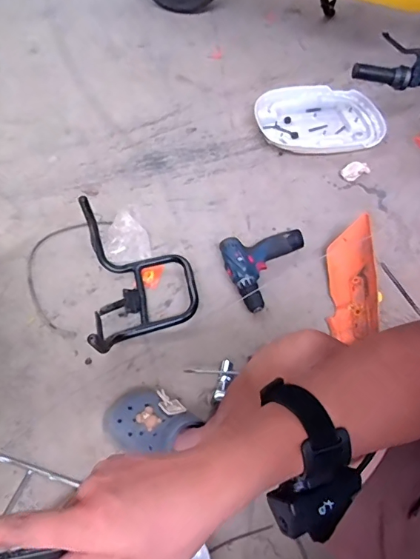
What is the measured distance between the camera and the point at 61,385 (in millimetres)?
835

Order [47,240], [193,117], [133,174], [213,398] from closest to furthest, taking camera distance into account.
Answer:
1. [213,398]
2. [47,240]
3. [133,174]
4. [193,117]

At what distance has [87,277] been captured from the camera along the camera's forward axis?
964mm

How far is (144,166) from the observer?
46.17 inches

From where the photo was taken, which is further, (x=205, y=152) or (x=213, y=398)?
(x=205, y=152)

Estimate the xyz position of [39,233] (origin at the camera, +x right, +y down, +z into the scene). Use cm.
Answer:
(-39.5, -10.6, 103.9)

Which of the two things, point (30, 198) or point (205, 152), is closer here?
point (30, 198)

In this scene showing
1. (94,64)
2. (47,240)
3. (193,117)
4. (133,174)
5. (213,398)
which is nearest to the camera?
(213,398)

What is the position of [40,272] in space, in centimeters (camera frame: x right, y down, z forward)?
(-36.8, -1.4, 96.9)

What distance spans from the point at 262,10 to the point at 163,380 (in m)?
1.456

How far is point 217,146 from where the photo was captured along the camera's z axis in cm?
122.8

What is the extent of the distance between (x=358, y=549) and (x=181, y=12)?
1786mm

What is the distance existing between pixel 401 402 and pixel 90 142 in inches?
44.46

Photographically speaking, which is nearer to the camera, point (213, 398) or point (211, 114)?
point (213, 398)

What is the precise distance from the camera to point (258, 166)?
119.3 cm

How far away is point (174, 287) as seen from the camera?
3.140ft

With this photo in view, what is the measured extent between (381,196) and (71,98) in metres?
0.927

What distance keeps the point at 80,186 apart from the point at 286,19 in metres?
1.049

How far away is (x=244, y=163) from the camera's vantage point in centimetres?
119.8

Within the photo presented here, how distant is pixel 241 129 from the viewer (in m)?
1.273

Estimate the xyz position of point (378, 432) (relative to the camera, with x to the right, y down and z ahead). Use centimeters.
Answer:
(12.4, 11.2, 31.9)

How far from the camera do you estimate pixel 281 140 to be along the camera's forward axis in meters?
1.214

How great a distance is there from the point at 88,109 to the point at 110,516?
48.71 inches
